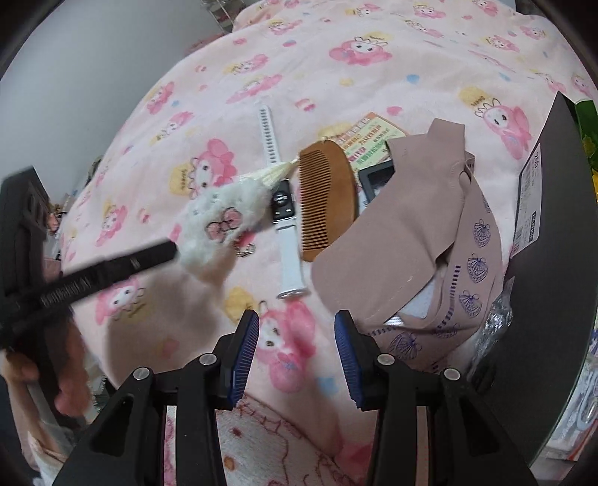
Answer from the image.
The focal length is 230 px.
[INFO] wooden comb position in the image: (325, 198)
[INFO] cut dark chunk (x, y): can't see any cut dark chunk
[INFO] the watch at (284, 209) to point (320, 398) dist: 6.5 in
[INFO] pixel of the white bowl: not visible
[INFO] the white plush camera distance: 7.6 in
